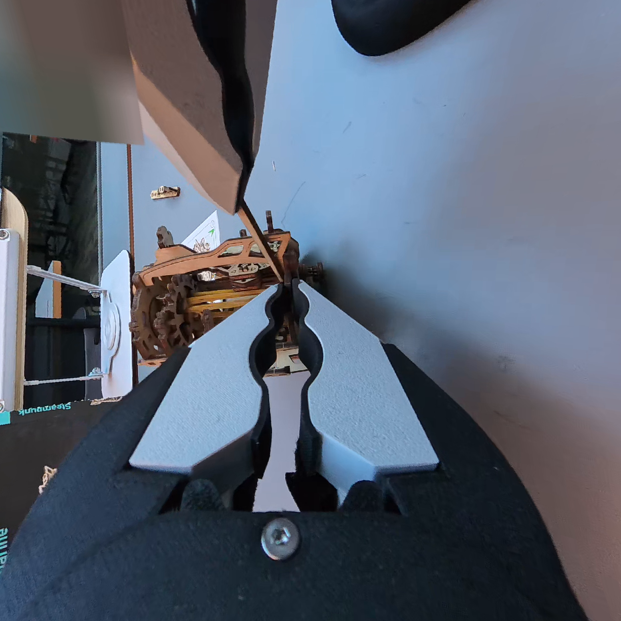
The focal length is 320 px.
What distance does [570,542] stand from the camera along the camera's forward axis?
0.367 feet

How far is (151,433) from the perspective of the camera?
0.223ft

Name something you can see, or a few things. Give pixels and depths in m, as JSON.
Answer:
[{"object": "grey table", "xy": [488, 221], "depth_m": 0.133}, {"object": "stand", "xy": [10, 315], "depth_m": 0.339}, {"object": "wooden model", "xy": [197, 304], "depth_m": 0.161}]

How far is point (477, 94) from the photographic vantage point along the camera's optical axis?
0.452ft

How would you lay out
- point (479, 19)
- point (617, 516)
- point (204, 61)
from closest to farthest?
point (204, 61) < point (617, 516) < point (479, 19)

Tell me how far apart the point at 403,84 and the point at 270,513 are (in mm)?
187

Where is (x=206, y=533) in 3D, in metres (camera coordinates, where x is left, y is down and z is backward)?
(0.017, 0.035, -0.049)

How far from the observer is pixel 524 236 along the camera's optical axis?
12.5 cm

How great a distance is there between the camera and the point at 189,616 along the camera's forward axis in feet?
0.135

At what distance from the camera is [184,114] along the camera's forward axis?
0.084 m

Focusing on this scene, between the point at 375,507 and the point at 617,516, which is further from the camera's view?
the point at 617,516

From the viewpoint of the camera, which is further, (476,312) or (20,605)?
(476,312)

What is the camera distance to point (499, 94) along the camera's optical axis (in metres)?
0.132

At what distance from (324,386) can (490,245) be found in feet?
0.313

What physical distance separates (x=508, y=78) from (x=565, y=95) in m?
0.023

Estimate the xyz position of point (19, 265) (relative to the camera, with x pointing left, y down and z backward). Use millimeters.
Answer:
(341, -53, -355)

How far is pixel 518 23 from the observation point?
0.422 ft

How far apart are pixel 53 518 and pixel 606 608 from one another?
157 mm
